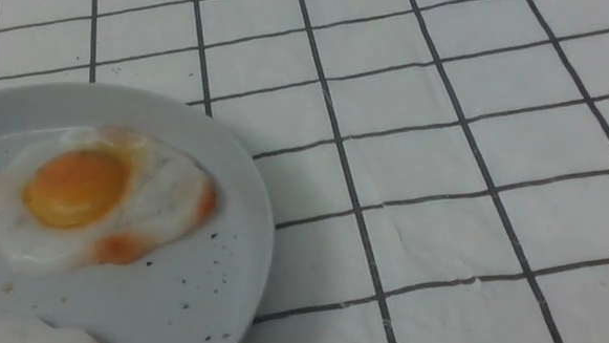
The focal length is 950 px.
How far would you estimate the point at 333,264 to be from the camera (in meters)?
0.315

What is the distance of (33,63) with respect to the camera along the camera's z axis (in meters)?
0.424

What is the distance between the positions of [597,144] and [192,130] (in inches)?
5.84

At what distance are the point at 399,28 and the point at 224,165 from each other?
0.385 ft

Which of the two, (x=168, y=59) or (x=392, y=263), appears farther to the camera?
(x=168, y=59)

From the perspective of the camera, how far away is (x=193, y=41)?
42.5 cm

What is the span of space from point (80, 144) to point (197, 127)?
0.047 meters

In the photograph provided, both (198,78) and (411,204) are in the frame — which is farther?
(198,78)

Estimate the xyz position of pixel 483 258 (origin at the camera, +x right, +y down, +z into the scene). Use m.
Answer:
(0.059, 0.029, 0.311)

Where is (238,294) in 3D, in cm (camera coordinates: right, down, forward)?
(-2.1, 4.0, 30.6)

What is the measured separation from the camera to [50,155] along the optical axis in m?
0.360

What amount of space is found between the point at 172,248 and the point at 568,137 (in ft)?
0.492

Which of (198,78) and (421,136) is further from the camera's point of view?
(198,78)

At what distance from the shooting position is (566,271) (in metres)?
0.304

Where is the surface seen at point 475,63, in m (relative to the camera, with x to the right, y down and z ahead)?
(0.070, -0.044, 0.392)

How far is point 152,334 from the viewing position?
29.8 cm

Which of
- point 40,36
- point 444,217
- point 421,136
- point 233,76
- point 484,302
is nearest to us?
point 484,302

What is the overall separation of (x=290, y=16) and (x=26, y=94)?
0.126m

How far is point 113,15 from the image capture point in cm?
44.9

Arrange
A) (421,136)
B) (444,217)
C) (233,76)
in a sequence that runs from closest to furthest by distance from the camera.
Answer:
(444,217), (421,136), (233,76)

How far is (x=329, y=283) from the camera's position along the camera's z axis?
1.015ft

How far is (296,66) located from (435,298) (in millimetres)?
140

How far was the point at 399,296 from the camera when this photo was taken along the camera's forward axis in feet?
0.994
